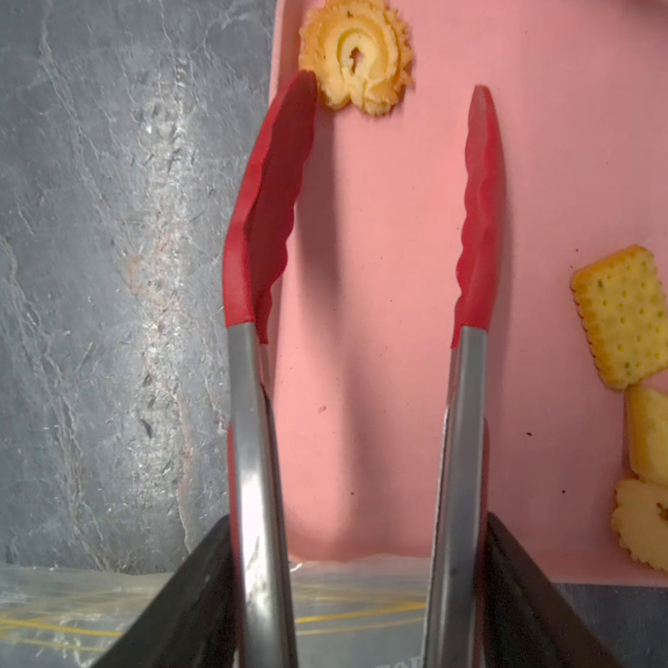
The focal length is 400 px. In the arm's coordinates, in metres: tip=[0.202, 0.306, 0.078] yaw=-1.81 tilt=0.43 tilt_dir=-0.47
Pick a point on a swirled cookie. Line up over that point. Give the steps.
Swirled cookie: pixel (355, 50)
Spot straight below the gripper: (345, 447)
Offset right in the image ≈ 0.002 m
Offset up in the image ≈ 0.141 m
Image right, in the arm's axes = (cos(yaw), sin(yaw)) = (cos(-1.81), sin(-1.81)) = (-0.237, -0.972)
Image up, in the arm's axes = (-sin(yaw), cos(yaw)) = (0.972, -0.237)
Move = offset right × image right + offset up × image up = 0.002 × (-0.237, -0.972) + 0.141 × (0.972, -0.237) = (0.137, -0.035) m
Goal = tip + move = (0.202, 0.306) + (0.137, -0.035) = (0.339, 0.271) m
Distance to move = √(0.137² + (-0.035)²) = 0.141 m
Lined up to begin with (within 0.02 m)? 0.141 ≥ 0.02, so no
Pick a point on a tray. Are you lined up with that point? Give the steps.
Tray: pixel (598, 131)
Spot straight below the gripper: (345, 447)
Offset right in the image ≈ 0.100 m
Offset up in the image ≈ 0.119 m
Image right, in the arm's axes = (cos(yaw), sin(yaw)) = (cos(-1.81), sin(-1.81)) = (-0.237, -0.972)
Image up, in the arm's axes = (-sin(yaw), cos(yaw)) = (0.972, -0.237)
Move = offset right × image right + offset up × image up = 0.100 × (-0.237, -0.972) + 0.119 × (0.972, -0.237) = (0.092, -0.125) m
Goal = tip + move = (0.202, 0.306) + (0.092, -0.125) = (0.294, 0.181) m
Distance to move = √(0.092² + (-0.125)²) = 0.155 m
Lined up (within 0.02 m)? 0.155 ≥ 0.02, so no
